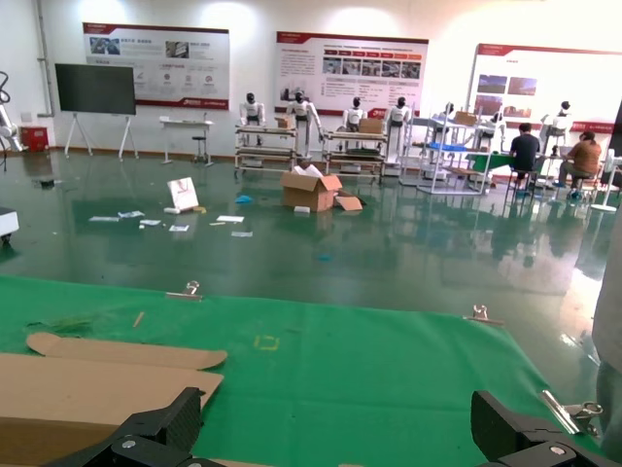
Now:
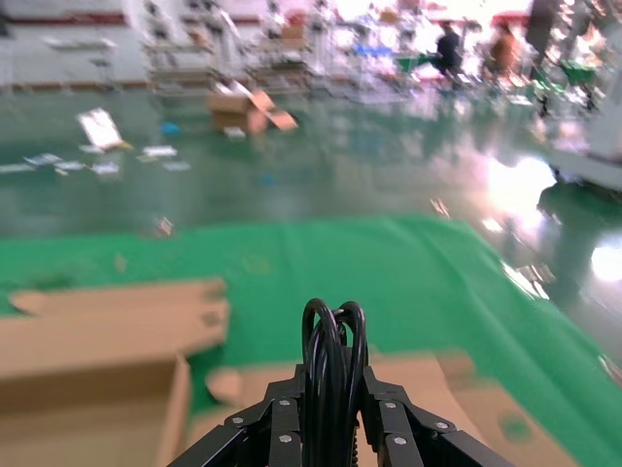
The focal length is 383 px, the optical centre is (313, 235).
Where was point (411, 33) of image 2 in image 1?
[488, 133]
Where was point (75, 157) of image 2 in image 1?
[159, 216]
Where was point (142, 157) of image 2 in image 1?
[215, 223]
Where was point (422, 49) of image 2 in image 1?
[496, 147]
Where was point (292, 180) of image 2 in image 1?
[349, 261]
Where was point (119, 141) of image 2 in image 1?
[197, 206]
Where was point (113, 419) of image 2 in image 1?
out of view
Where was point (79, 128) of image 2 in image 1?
[167, 192]
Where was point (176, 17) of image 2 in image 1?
[270, 107]
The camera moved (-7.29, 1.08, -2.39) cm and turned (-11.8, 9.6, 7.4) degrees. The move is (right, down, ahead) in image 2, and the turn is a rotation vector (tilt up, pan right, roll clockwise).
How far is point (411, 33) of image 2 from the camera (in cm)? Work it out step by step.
Match in image 1: (488, 133)
Lens distortion: small
With the camera's turn undone = (488, 133) rotated by (11.8, -9.6, -7.4) degrees = (407, 33)
Parallax in x = 407 − 411 = -4 px, too small to triangulate
Depth by eye ≈ 577.2 cm
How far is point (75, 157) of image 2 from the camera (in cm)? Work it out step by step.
Match in image 1: (159, 216)
Lens distortion: small
With the camera's turn undone = (159, 216) rotated by (11.8, -9.6, -7.4) degrees = (66, 157)
Parallax in x = 66 − 75 = -9 px, too small to triangulate
Depth by eye ≈ 358.2 cm
